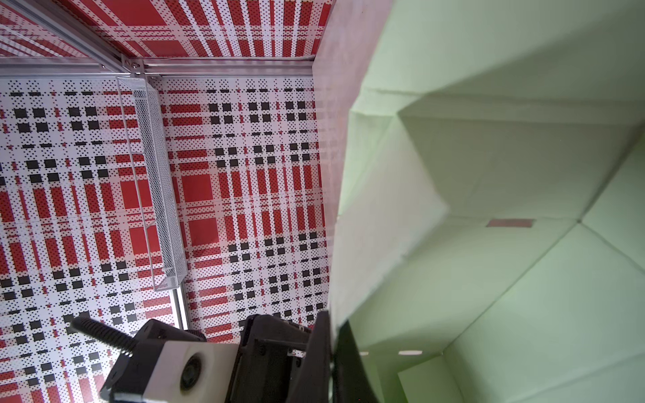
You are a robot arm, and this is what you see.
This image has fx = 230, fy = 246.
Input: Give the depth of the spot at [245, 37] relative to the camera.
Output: 51.0 cm
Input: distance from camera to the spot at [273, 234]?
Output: 67.4 cm
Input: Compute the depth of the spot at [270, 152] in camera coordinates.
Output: 65.1 cm
